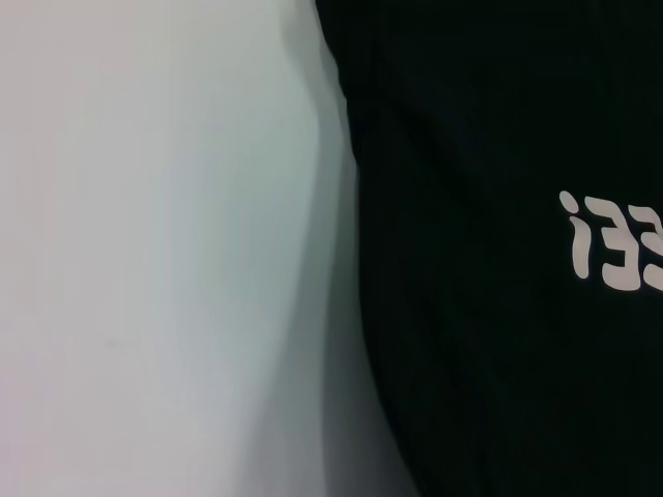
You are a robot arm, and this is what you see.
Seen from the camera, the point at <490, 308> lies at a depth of 26.6 centimetres.
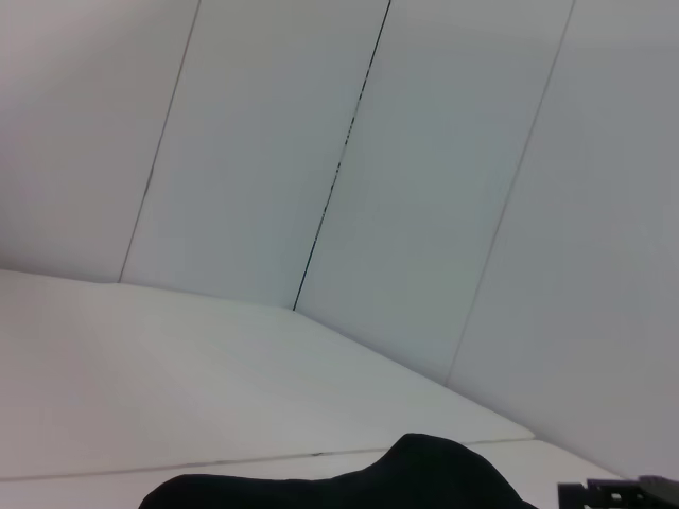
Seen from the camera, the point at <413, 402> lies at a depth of 87.8 centimetres.
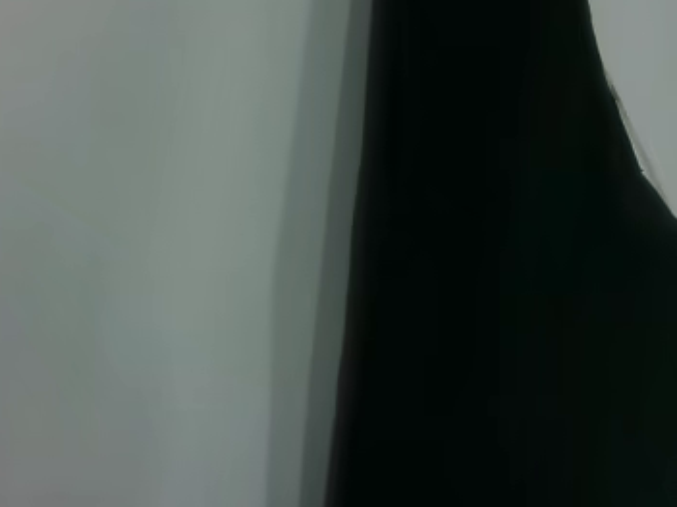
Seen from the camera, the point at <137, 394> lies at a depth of 18.7 centimetres.
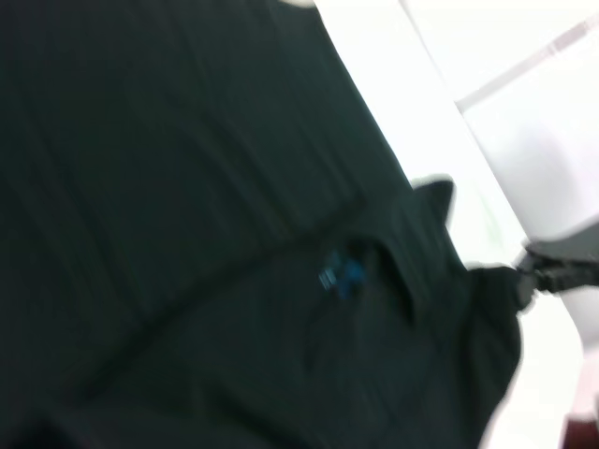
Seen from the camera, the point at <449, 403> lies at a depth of 43.6 centimetres.
